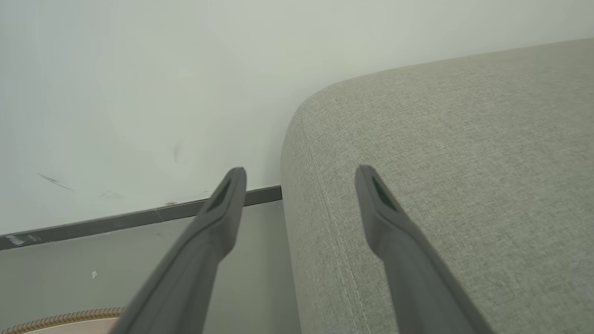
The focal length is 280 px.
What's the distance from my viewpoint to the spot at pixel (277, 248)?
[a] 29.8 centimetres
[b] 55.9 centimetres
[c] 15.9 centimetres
b
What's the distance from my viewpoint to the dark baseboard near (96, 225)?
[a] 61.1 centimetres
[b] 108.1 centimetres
a
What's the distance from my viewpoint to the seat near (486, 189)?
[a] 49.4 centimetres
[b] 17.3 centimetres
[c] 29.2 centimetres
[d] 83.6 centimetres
b
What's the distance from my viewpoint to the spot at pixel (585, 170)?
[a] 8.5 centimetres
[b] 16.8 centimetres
b
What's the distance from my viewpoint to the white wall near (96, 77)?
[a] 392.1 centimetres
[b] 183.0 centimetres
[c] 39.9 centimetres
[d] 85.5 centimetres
c
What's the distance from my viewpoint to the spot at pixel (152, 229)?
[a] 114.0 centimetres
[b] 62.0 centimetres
b
